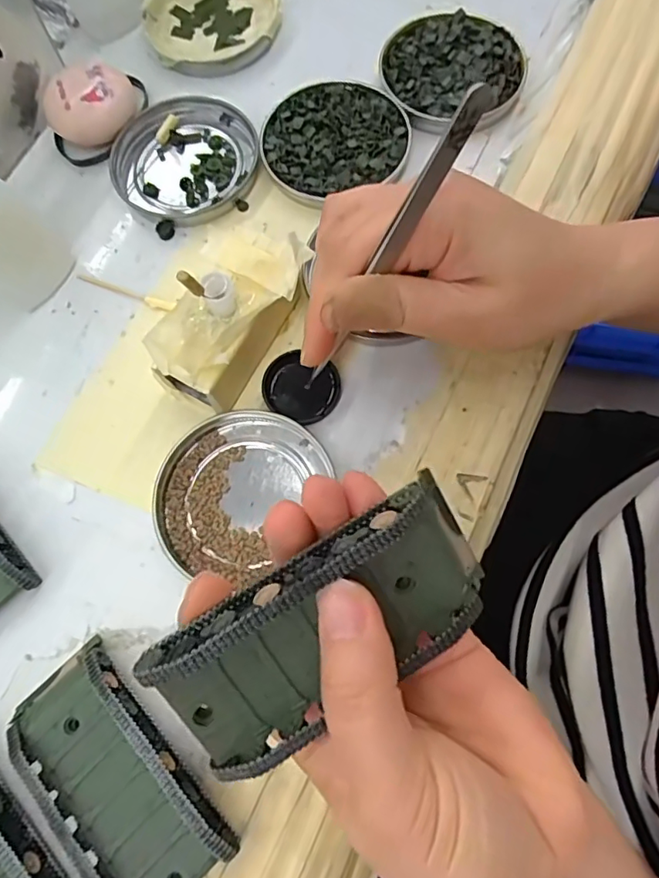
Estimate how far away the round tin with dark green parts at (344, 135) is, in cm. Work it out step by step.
Endpoints: (261, 140), (411, 140)
True span ≈ 8.1 cm
Span in pixels = 411 - 261 = 150 px
Focal length ≈ 540 px
Distance = focal length · true span / span in pixels = 540 · 8.1 / 150 = 29.2 cm
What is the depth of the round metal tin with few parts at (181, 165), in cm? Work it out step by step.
Endpoints: (108, 161), (259, 161)
True span ≈ 8.3 cm
Span in pixels = 259 - 108 = 151 px
Distance = focal length · true span / span in pixels = 540 · 8.3 / 151 = 29.7 cm
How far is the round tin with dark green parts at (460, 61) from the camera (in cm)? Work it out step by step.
Endpoints: (379, 70), (526, 70)
True span ≈ 8.2 cm
Span in pixels = 526 - 379 = 147 px
Distance = focal length · true span / span in pixels = 540 · 8.2 / 147 = 30.1 cm
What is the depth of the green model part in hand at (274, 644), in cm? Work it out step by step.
Endpoints: (185, 724), (466, 542)
True span ≈ 9.6 cm
Span in pixels = √((466 - 185)² + (724 - 542)²) = 335 px
Distance = focal length · true span / span in pixels = 540 · 9.6 / 335 = 15.5 cm
